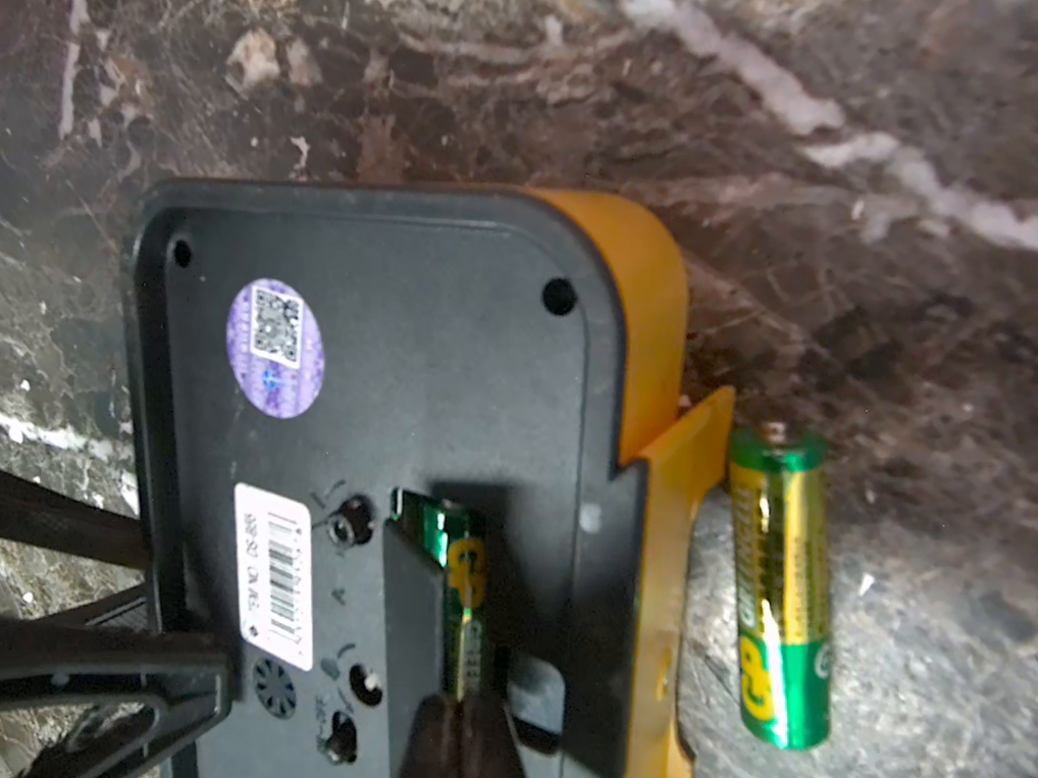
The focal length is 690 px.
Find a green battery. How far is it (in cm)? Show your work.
Pixel: (775, 461)
Endpoints: (774, 423), (787, 747)
Apparent size = sqrt((787 - 774)**2 + (747 - 423)**2) = 324 px
Physical size ~ 4.9 cm
Depth = focal length * physical size / apparent size = 690 * 4.9 / 324 = 10.4 cm
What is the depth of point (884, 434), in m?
0.108
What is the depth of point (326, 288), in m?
0.112
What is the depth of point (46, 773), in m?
0.130
